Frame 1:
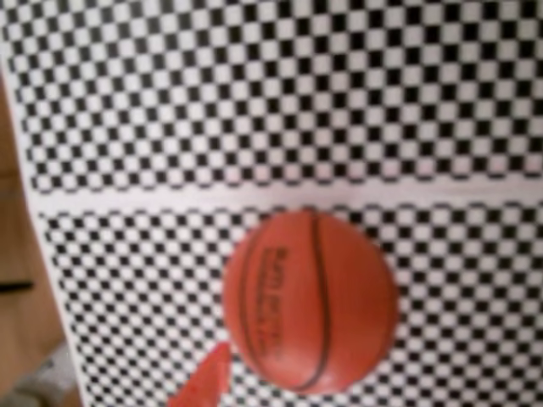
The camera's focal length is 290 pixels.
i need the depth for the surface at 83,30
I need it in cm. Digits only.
12.1
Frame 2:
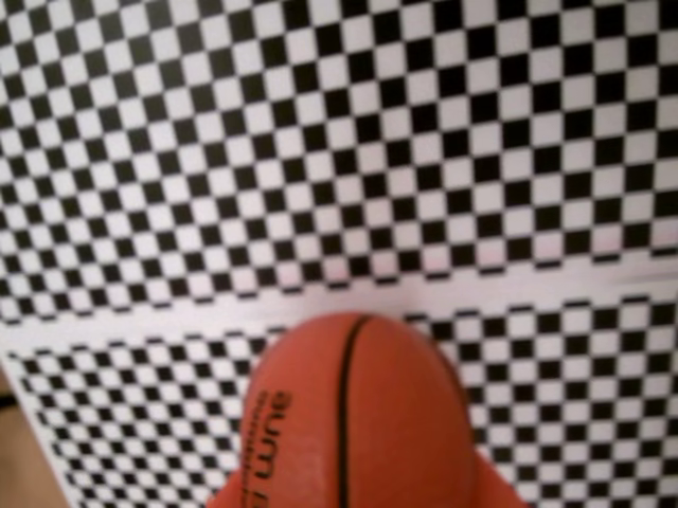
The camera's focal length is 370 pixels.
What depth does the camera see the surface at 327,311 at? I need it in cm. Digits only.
10.1
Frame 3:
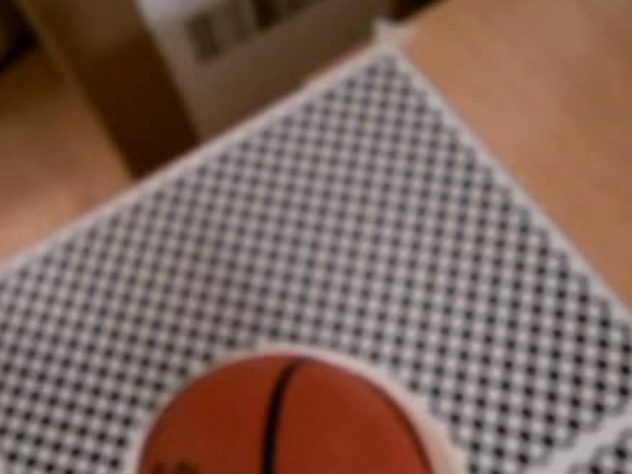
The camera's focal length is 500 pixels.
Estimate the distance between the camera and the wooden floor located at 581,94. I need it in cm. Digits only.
27.6
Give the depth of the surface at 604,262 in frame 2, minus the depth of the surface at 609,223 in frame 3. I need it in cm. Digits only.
-16.3
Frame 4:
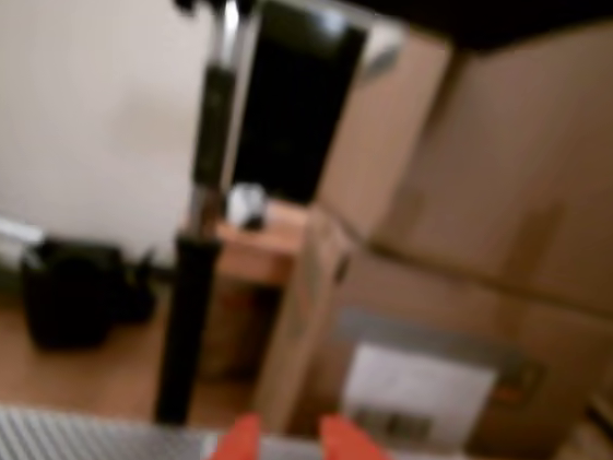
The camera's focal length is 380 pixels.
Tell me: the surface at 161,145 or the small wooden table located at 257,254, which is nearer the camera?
small wooden table located at 257,254
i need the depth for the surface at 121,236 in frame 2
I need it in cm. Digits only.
10.3
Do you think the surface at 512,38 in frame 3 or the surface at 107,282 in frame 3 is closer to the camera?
surface at 107,282 in frame 3
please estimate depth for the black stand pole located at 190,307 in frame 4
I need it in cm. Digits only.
31.5
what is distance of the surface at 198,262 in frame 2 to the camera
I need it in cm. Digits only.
10.2
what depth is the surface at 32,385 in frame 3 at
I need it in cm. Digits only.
21.6
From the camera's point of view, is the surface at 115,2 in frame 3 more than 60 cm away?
nope
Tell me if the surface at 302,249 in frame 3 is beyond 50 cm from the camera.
nope
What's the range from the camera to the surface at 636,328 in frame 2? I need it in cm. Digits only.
9.1
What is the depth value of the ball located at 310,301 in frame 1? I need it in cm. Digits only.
7.7
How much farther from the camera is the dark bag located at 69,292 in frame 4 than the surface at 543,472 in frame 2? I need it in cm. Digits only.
85.5
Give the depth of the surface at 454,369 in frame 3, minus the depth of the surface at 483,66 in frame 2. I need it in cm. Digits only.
13.7
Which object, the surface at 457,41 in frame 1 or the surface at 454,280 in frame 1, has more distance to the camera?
surface at 454,280 in frame 1
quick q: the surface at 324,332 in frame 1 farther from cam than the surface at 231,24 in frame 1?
nope
